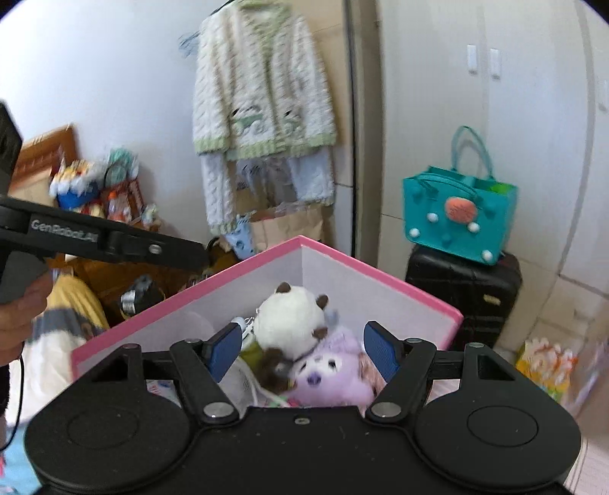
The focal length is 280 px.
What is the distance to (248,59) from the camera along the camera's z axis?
799 mm

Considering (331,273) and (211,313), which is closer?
(211,313)

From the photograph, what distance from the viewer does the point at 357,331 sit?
1.072 ft

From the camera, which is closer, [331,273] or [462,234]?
[331,273]

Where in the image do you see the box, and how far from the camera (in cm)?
(380, 276), 27.0 cm

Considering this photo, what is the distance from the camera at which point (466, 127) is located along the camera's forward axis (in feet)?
2.19

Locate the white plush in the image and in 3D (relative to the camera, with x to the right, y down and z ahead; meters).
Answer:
(291, 318), at (-0.009, 0.054, 0.286)

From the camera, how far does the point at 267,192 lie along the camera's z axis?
5.436ft

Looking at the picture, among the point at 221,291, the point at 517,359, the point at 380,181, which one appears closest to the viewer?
the point at 221,291

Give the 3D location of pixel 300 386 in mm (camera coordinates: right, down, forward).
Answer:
(-1, 115, 253)

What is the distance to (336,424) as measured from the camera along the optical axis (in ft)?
0.18

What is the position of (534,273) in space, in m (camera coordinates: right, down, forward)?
(0.771, 0.029, 0.703)

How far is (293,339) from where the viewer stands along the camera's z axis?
11.05 inches

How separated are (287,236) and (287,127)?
17.97 inches

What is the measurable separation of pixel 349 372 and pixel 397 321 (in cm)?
7.4

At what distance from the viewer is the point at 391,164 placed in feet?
3.06

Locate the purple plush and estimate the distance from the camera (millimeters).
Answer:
(329, 375), 245 millimeters

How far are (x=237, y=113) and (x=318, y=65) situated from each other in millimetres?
388

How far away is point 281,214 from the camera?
4.104 ft

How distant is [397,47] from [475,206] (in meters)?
0.59
